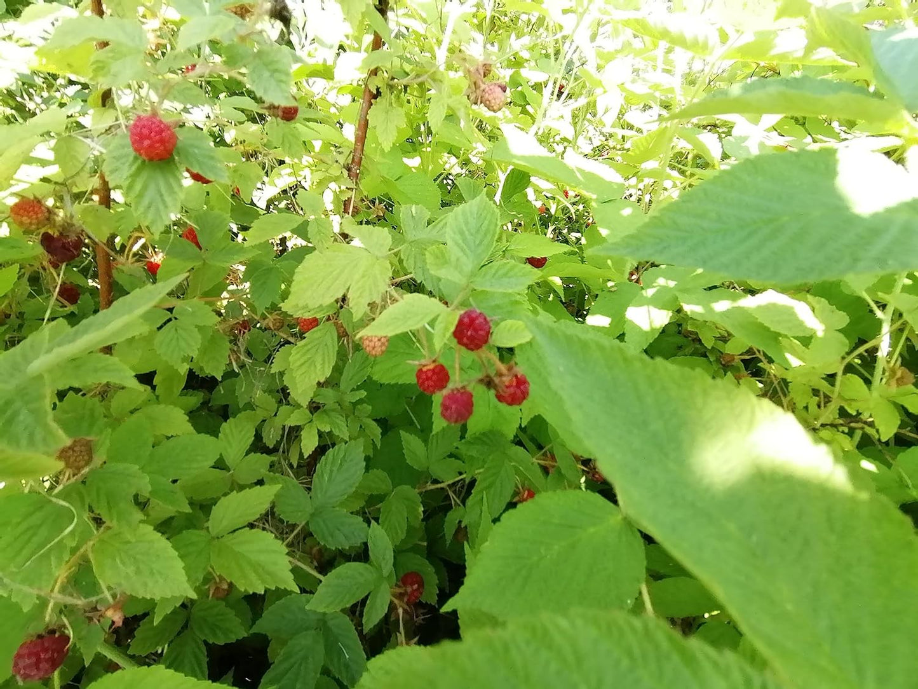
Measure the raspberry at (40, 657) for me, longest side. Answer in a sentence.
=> The object referred to as the raspberry at (40, 657) is roughly 18 mm long.
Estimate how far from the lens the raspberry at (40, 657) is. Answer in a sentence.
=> Measured from the camera, the raspberry at (40, 657) is 181 mm away.
